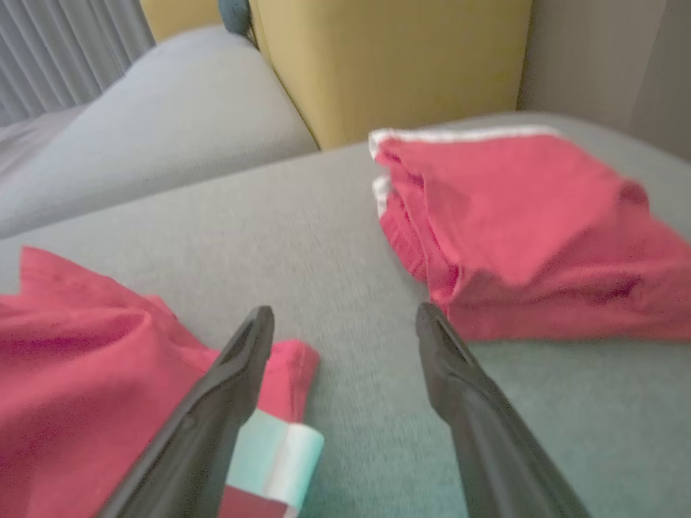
1. Given the point at [309, 91] and the point at [35, 149], return the one farther from the camera.
a) the point at [309, 91]
b) the point at [35, 149]
b
2. dist the point at [35, 149] to the point at [309, 91]?
a) 490.5 cm
b) 955.4 cm
c) 129.3 cm
d) 251.8 cm
d
3. What's the distance from my viewpoint to the point at [666, 95]?
a) 42.4 cm
b) 65.0 cm
a
4. The point at [453, 492] or the point at [123, 37]: which one is farther away from the camera?
a) the point at [453, 492]
b) the point at [123, 37]
b
